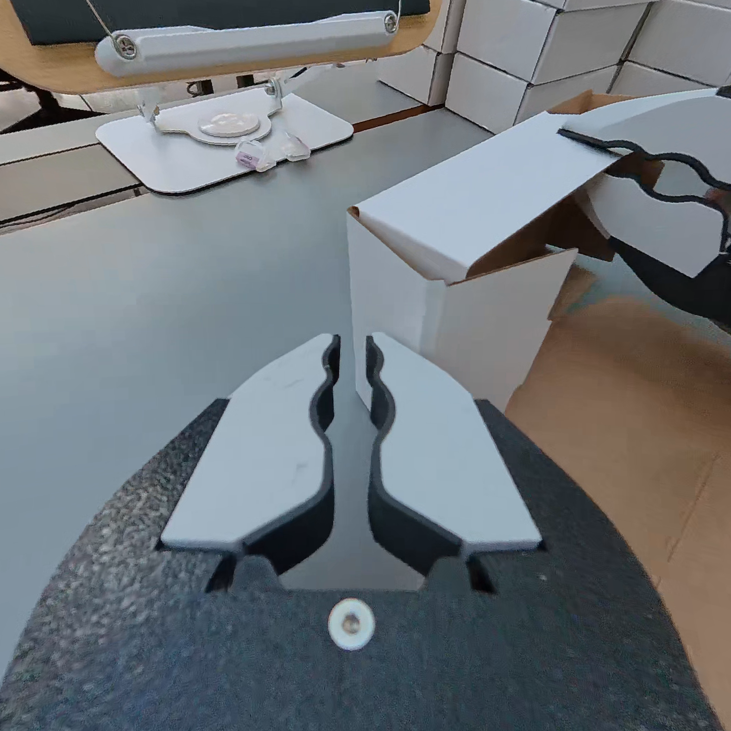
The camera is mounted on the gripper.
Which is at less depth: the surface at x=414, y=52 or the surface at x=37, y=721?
The surface at x=37, y=721.
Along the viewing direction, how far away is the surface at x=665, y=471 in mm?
Roughly 194 mm.
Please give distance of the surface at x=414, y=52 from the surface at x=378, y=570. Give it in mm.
Roughly 538 mm.
